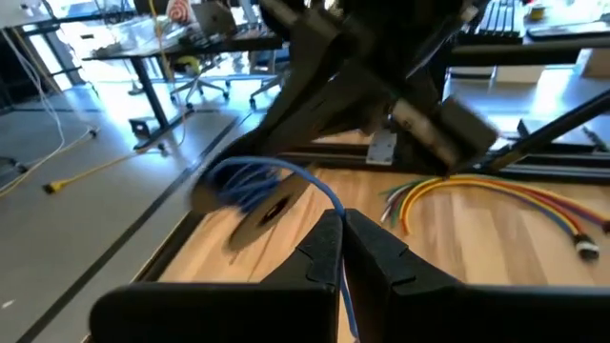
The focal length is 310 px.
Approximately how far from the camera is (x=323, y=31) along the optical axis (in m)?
0.183

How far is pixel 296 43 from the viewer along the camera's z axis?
19.0 cm

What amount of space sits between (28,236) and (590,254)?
104.02 inches

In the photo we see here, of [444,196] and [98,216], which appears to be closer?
[444,196]

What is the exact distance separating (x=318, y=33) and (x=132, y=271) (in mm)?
1783

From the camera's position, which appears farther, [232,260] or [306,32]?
[232,260]

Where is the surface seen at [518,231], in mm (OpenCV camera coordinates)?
(332, 89, 482)

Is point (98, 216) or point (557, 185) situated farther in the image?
point (98, 216)

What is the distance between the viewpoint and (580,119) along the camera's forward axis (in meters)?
0.512

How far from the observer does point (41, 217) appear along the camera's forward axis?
2.074m

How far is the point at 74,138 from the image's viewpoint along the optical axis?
3.071 meters

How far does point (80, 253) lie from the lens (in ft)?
5.718

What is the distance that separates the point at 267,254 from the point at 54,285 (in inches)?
66.68

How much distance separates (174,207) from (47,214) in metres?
0.928

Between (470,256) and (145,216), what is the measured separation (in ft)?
6.515

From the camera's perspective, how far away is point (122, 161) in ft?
8.589

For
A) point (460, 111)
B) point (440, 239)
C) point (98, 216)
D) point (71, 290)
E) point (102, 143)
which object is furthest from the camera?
point (102, 143)

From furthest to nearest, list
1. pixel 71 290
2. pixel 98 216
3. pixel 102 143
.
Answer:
pixel 102 143 > pixel 98 216 > pixel 71 290

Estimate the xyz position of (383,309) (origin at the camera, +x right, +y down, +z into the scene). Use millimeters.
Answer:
(15, 27, 62)

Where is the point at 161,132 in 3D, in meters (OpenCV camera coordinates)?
(-1.416, -0.403, 2.976)

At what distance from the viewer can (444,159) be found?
183 mm

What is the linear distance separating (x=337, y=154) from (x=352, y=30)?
1.718ft

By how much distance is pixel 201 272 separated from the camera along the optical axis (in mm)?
483
